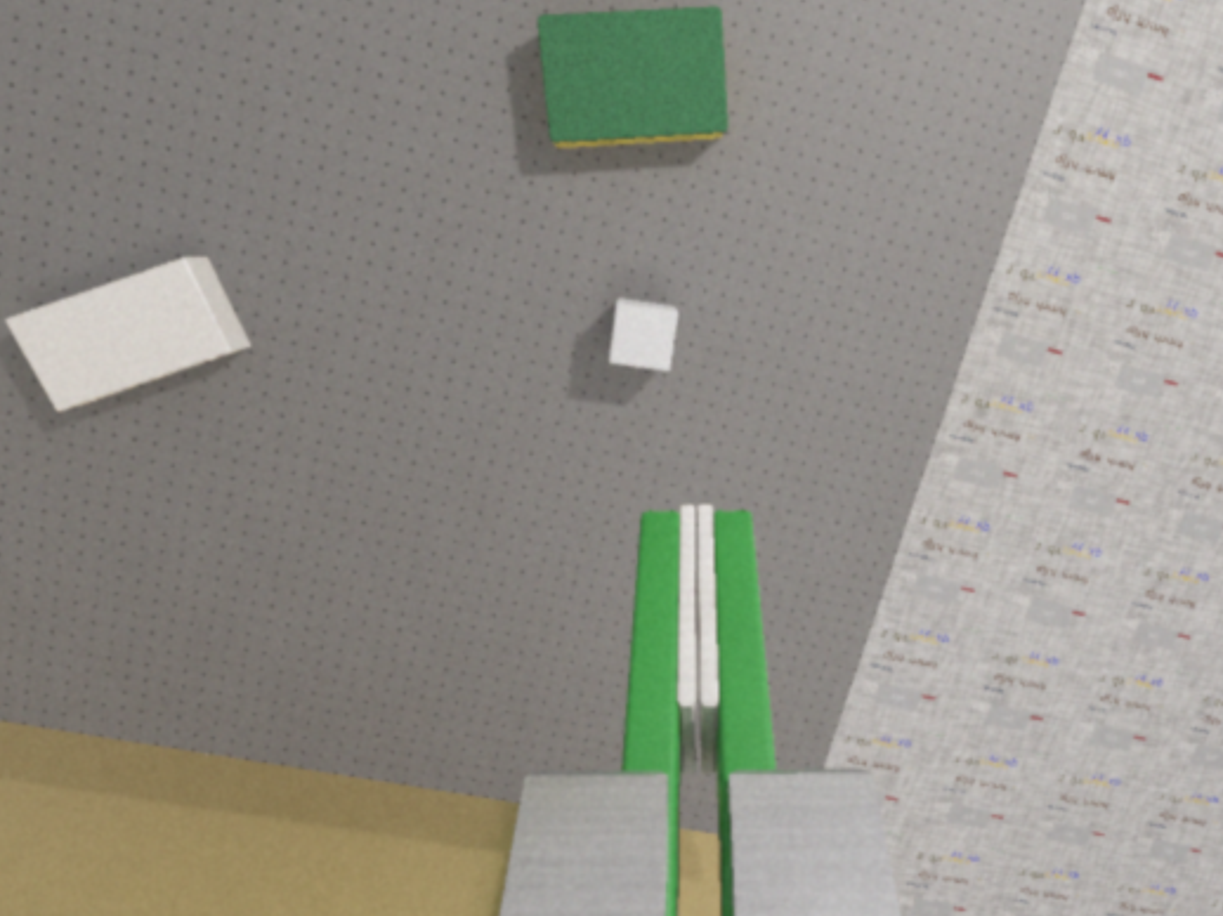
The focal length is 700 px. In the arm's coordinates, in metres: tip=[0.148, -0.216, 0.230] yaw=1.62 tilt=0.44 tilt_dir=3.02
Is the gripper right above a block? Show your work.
Block: at (643, 334)
Spot straight below the gripper: (655, 340)
Error right in the image ~ -0.007 m
Error up in the image ~ 0.004 m
Image right, in the arm's axes = (cos(yaw), sin(yaw)) = (cos(1.62), sin(1.62)) = (-0.049, 0.999)
Image up, in the arm's axes = (-sin(yaw), cos(yaw)) = (-0.999, -0.049)
Move = error right * image right + error up * image up = -0.007 * (-0.049, 0.999) + 0.004 * (-0.999, -0.049) = (-0.004, -0.007) m
Target = tip + move = (0.148, -0.216) + (-0.004, -0.007) = (0.144, -0.223) m
Distance to move = sqrt((-0.004)**2 + (-0.007)**2) = 0.008 m
Lined up (within 0.02 m)? 0.008 < 0.02, so yes
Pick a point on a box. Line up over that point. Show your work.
Box: at (128, 331)
Spot straight below the gripper: (655, 340)
Error right in the image ~ -0.298 m
Error up in the image ~ 0.009 m
Image right, in the arm's axes = (cos(yaw), sin(yaw)) = (cos(1.62), sin(1.62)) = (-0.049, 0.999)
Image up, in the arm's axes = (-sin(yaw), cos(yaw)) = (-0.999, -0.049)
Move = error right * image right + error up * image up = -0.298 * (-0.049, 0.999) + 0.009 * (-0.999, -0.049) = (0.006, -0.298) m
Target = tip + move = (0.148, -0.216) + (0.006, -0.298) = (0.154, -0.514) m
Distance to move = sqrt(0.006**2 + (-0.298)**2) = 0.298 m
Lined up to begin with (within 0.02 m)? 0.298 >= 0.02, so no
